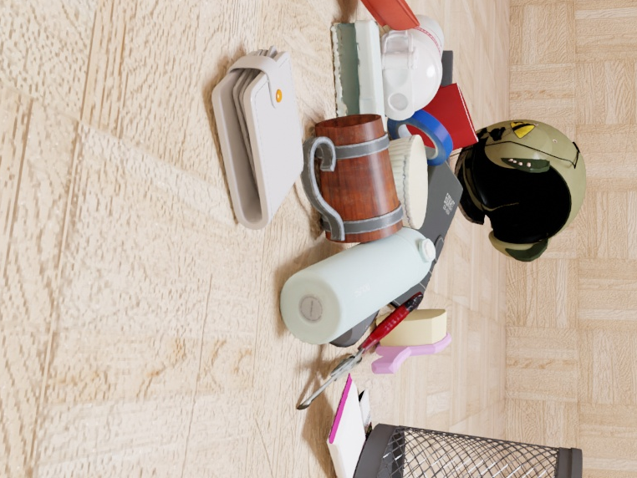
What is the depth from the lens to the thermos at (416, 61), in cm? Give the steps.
Edge pixels: (417, 15), (417, 110)
Real size across the line of sight ~ 12.1 cm
Size in pixels = 110 - 15 = 95 px
Focal length ~ 770 px
Depth = focal length * real size / size in pixels = 770 * 12.1 / 95 = 98.1 cm
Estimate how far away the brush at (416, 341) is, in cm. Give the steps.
Edge pixels: (371, 365), (447, 330)
Real size across the line of sight ~ 10.2 cm
Size in pixels = sqrt((447 - 371)**2 + (365 - 330)**2) = 84 px
Depth = focal length * real size / size in pixels = 770 * 10.2 / 84 = 93.5 cm
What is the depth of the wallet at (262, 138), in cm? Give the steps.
Edge pixels: (239, 57), (268, 223)
Real size across the line of sight ~ 13.0 cm
Size in pixels = sqrt((268 - 239)**2 + (223 - 57)**2) = 169 px
Depth = focal length * real size / size in pixels = 770 * 13.0 / 169 = 59.2 cm
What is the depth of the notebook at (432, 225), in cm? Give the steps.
Edge pixels: (447, 161), (409, 298)
Real size across the line of sight ~ 19.9 cm
Size in pixels = sqrt((447 - 409)**2 + (298 - 161)**2) = 142 px
Depth = focal length * real size / size in pixels = 770 * 19.9 / 142 = 107.9 cm
